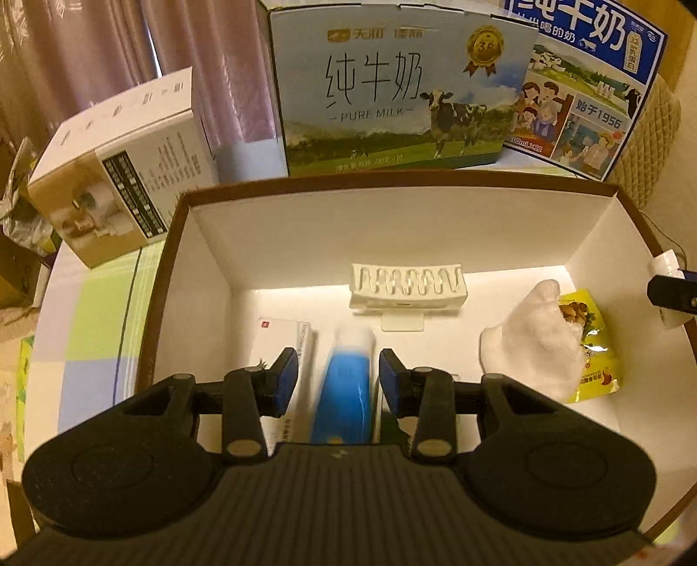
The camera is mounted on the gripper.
Query: Report the depth value at the point at (607, 206). Answer in inches.
Result: The camera sees the point at (607, 206) at a depth of 8.2 inches.
Query: What's the camera depth reading for the point at (364, 355), in inches?
Result: The point at (364, 355) has a depth from the camera of 8.8 inches.
Query: How far into the scene is the point at (214, 207), counting from the camera, in inches?
Result: Along the camera's viewing axis, the point at (214, 207) is 7.6 inches out.
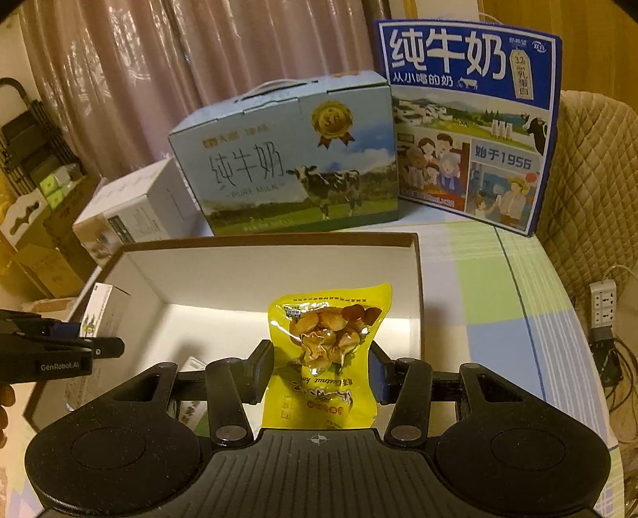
Query: Report the depth value at the point at (418, 282). Answer in inches.
Result: The camera sees the point at (418, 282) at a depth of 7.6 inches.
Query: What's the camera depth reading for the point at (363, 265), in inches?
Result: The point at (363, 265) has a depth from the camera of 10.2 inches.
Query: How far into the scene is the point at (349, 152), counting from the camera, in inches?
Result: Along the camera's viewing axis, the point at (349, 152) is 13.4 inches out.
